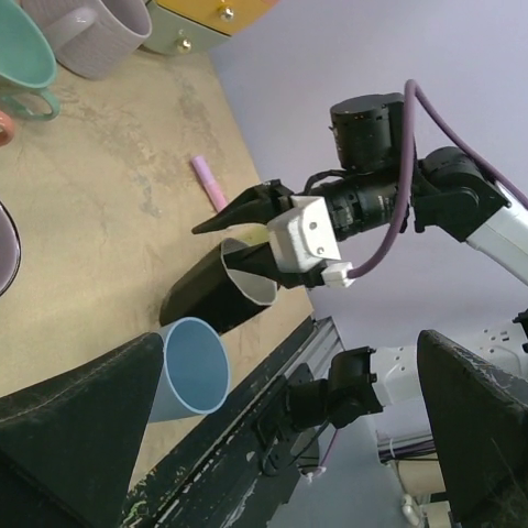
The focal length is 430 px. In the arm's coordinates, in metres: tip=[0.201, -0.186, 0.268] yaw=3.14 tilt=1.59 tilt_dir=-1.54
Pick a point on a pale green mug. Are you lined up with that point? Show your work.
Pale green mug: pixel (19, 55)
Spot straight below the gripper: left of the picture
Gap right in the picture ≈ -0.111 m, ignoring height (the point only appears right of the landing spot because of the viewpoint)
Gap up in the picture ≈ 0.305 m
Picture right, in the arm's axes = (cos(yaw), sin(yaw)) = (cos(3.14), sin(3.14)) = (-1.000, 0.002)
Picture up, in the arm's axes = (-sin(yaw), cos(yaw)) = (-0.002, -1.000)
Move = gap right * picture right + gap up * picture up = -0.111 * (-1.000, 0.002) + 0.305 * (-0.002, -1.000) = (0.110, -0.305) m
New position = tip + move = (0.201, -0.186) + (0.110, -0.305) = (0.311, -0.491) m
Distance to move = sqrt(0.110^2 + (-0.305)^2) = 0.324 m
Lined up (within 0.02 m)? 0.324 >= 0.02, so no
